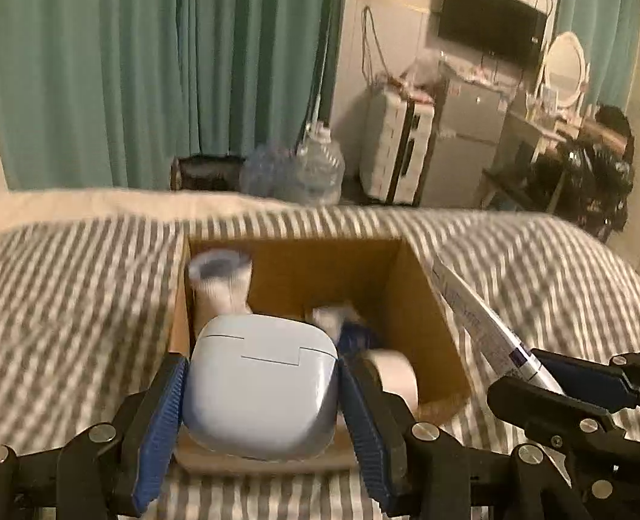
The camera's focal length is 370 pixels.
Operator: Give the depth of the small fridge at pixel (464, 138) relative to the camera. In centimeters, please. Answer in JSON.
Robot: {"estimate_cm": 186.0}
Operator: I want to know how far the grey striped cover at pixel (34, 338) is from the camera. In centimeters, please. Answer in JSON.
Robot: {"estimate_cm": 29.6}
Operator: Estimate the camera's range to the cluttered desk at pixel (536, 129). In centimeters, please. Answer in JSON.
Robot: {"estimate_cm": 180.9}
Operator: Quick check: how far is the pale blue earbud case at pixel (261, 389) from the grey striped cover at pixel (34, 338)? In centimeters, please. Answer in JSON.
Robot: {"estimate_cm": 33.8}
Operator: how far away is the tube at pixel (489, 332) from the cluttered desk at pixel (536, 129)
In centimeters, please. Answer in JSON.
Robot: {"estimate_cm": 220.1}
